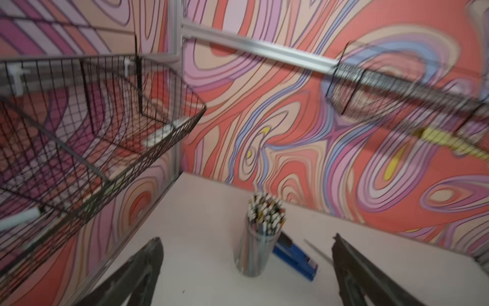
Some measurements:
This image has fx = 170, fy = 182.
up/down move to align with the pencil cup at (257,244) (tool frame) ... Down by 245 millimeters.
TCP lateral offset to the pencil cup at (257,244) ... Right by 25 millimeters.
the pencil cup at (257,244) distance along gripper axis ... 178 millimeters.
